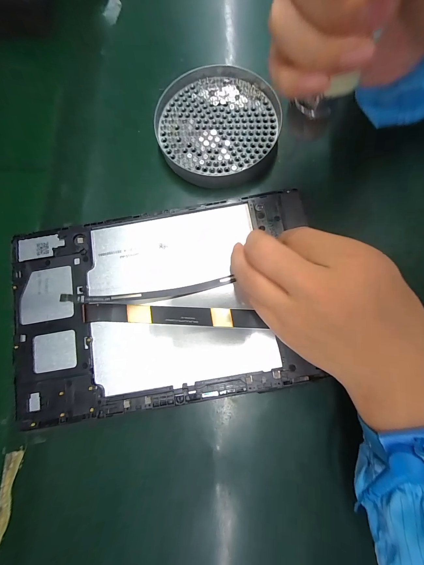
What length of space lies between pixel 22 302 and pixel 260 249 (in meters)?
0.186

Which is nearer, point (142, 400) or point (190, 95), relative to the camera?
point (142, 400)

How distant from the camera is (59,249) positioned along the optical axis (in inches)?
8.01

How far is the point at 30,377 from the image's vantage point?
0.185 metres

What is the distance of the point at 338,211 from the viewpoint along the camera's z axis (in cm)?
25.2

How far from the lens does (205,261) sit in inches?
7.94

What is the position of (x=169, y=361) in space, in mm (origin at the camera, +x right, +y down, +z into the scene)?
(-32, 60, 191)

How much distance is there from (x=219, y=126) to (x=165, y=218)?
10.8 centimetres

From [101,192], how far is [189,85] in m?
0.135

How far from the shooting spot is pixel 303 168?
0.810ft

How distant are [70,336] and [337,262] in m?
0.189

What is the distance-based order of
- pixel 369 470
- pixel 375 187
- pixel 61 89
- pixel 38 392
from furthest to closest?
pixel 61 89
pixel 375 187
pixel 38 392
pixel 369 470

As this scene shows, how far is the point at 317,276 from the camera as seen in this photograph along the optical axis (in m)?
0.133

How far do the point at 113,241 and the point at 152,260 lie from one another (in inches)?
1.44

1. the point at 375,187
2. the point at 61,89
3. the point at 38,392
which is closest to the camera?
the point at 38,392

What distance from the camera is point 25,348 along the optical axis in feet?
0.623

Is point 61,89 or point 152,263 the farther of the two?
point 61,89

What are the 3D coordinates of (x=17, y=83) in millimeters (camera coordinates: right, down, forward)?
(-204, -209, 265)

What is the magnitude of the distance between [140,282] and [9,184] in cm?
19.2

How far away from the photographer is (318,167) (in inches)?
9.61

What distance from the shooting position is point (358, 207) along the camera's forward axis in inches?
9.69

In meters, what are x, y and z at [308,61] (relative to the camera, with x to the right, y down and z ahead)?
(0.043, -0.099, 0.113)

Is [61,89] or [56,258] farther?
[61,89]
